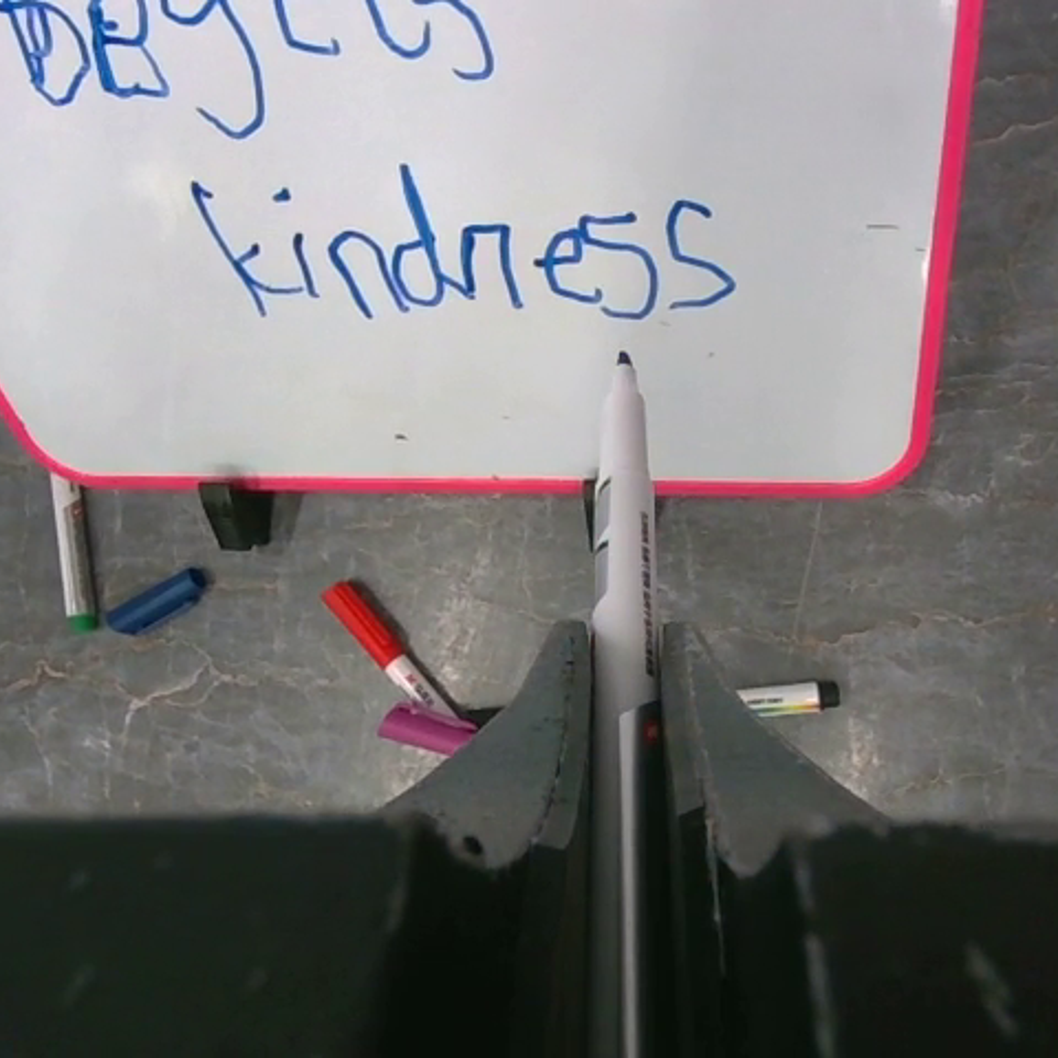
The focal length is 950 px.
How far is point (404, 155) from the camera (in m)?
0.280
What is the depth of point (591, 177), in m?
0.276
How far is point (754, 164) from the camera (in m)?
0.266
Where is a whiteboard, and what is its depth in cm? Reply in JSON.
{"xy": [294, 230], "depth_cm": 30.1}
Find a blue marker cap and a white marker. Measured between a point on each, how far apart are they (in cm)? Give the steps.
Blue marker cap: pixel (177, 594), depth ~ 39.1 cm
White marker: pixel (67, 497), depth ~ 40.3 cm
Offset in the image plane ~ 6.7 cm
Depth offset = 40.3 - 39.1 = 1.2 cm
Distance = sqrt(offset in the image plane**2 + depth offset**2) = sqrt(6.7**2 + 1.2**2) = 6.8 cm
